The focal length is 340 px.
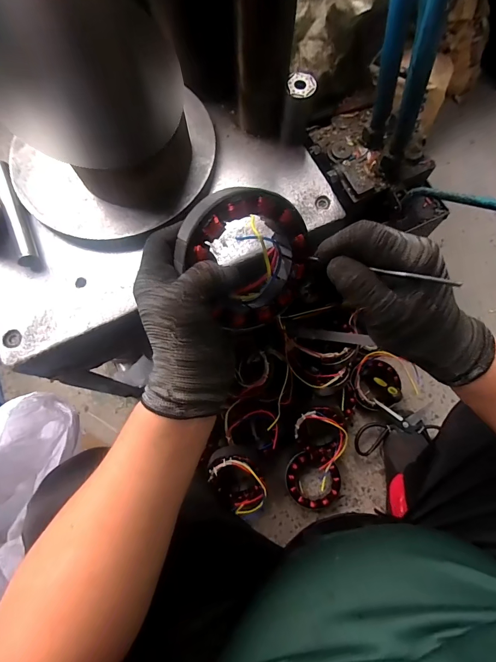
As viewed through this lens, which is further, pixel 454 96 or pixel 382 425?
pixel 454 96

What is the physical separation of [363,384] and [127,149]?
0.688 meters

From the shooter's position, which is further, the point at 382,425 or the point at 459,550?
the point at 382,425

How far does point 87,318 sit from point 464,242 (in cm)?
96.7

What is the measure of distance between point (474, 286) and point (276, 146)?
2.408 ft

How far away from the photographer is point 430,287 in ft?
0.802

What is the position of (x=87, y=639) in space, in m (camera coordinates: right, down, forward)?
(-0.112, 0.215, 0.239)

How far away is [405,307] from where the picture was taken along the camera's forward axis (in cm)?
24.7

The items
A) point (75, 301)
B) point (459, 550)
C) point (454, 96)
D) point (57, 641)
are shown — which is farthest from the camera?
point (454, 96)

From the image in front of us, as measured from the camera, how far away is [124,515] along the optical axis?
25.4 cm

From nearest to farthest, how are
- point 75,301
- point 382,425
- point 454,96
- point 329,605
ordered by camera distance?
point 329,605 → point 75,301 → point 382,425 → point 454,96

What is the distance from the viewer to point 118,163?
37.3 centimetres

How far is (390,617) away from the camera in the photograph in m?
0.265

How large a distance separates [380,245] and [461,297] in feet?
2.740

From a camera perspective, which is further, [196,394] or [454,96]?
[454,96]

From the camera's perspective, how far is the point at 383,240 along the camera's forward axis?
9.78 inches

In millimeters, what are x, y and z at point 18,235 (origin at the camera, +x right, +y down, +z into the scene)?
(-282, -117, 420)

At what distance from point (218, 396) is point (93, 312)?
0.748 ft

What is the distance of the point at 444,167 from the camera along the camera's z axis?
1050 mm

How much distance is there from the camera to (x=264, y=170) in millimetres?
467

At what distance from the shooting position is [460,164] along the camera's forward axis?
102.5 centimetres

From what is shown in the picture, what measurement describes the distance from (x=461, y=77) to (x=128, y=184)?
1.103m

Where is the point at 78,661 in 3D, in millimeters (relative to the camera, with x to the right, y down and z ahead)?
(-116, 225, 234)
